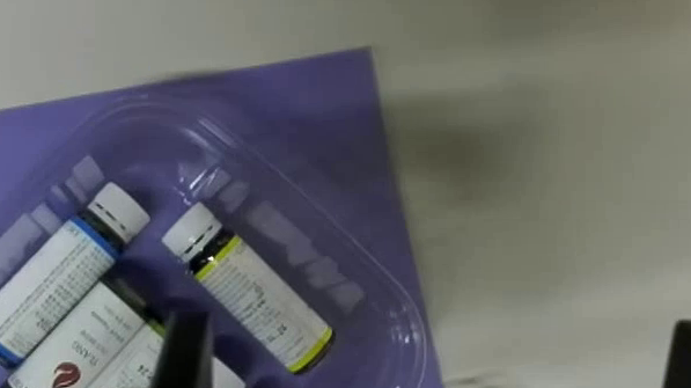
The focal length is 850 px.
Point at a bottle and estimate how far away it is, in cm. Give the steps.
Location: (266, 306)
Opposite edges: (179, 218), (319, 358)
Apparent size = √((319 − 179)² + (358 − 218)²) = 198 px
True size ≈ 7.8 cm
Depth = focal length × true size ÷ apparent size = 850 × 7.8 ÷ 198 = 33.5 cm
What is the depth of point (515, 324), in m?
0.38
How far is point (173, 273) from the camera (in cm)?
34.4
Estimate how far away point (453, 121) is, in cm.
38.1
